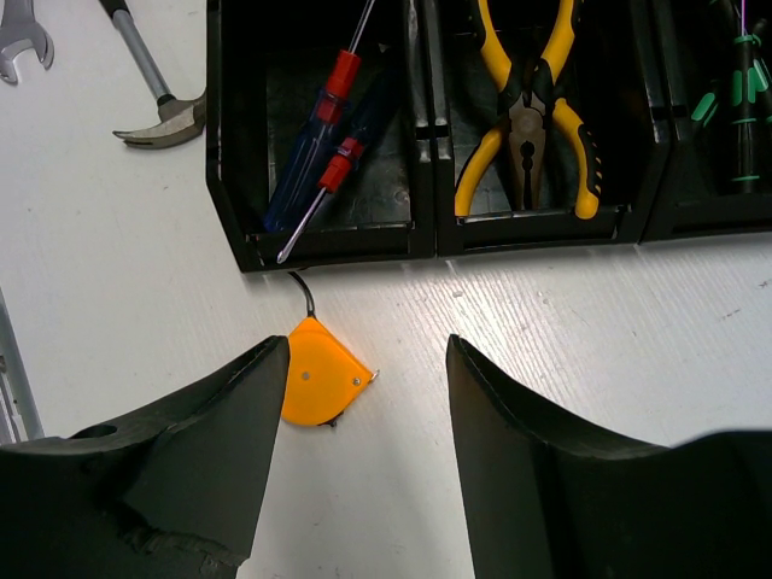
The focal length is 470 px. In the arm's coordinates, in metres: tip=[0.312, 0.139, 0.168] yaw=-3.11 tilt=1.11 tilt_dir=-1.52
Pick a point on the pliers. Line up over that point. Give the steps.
Pliers: at (530, 115)
Going straight down, the gripper lands at: (387, 377)
Error right in the image ≈ 0.087 m
Error up in the image ≈ 0.152 m
Image right, in the arm's axes = (cos(yaw), sin(yaw)) = (cos(-3.11), sin(-3.11)) = (-1.000, -0.032)
Image up, in the arm's axes = (-sin(yaw), cos(yaw)) = (0.032, -1.000)
Move = error right × image right + error up × image up = 0.087 × (-1.000, -0.032) + 0.152 × (0.032, -1.000) = (-0.082, -0.155) m
Goal = tip + move = (0.312, 0.139) + (-0.082, -0.155) = (0.230, -0.016) m
Distance to move = √((-0.082)² + (-0.155)²) = 0.175 m
Already lined up (within 0.02 m)? 0.175 ≥ 0.02, so no
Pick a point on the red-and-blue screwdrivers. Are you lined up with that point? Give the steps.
Red-and-blue screwdrivers: at (320, 138)
Going straight down, the gripper lands at: (387, 377)
Error right in the image ≈ -0.041 m
Error up in the image ≈ 0.142 m
Image right, in the arm's axes = (cos(yaw), sin(yaw)) = (cos(-3.11), sin(-3.11)) = (-1.000, -0.032)
Image up, in the arm's axes = (-sin(yaw), cos(yaw)) = (0.032, -1.000)
Move = error right × image right + error up × image up = -0.041 × (-1.000, -0.032) + 0.142 × (0.032, -1.000) = (0.046, -0.141) m
Goal = tip + move = (0.312, 0.139) + (0.046, -0.141) = (0.358, -0.002) m
Distance to move = √(0.046² + (-0.141)²) = 0.148 m
Lined up (within 0.02 m)? 0.148 ≥ 0.02, so no
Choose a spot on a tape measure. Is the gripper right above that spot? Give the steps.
Tape measure: at (320, 374)
Going straight down, the gripper lands at: (387, 377)
Error right in the image ≈ -0.040 m
Error up in the image ≈ 0.000 m
Image right, in the arm's axes = (cos(yaw), sin(yaw)) = (cos(-3.11), sin(-3.11)) = (-1.000, -0.032)
Image up, in the arm's axes = (-sin(yaw), cos(yaw)) = (0.032, -1.000)
Move = error right × image right + error up × image up = -0.040 × (-1.000, -0.032) + 0.000 × (0.032, -1.000) = (0.040, 0.001) m
Goal = tip + move = (0.312, 0.139) + (0.040, 0.001) = (0.352, 0.140) m
Distance to move = √(0.040² + 0.001²) = 0.040 m
Lined up (within 0.02 m)? 0.040 ≥ 0.02, so no
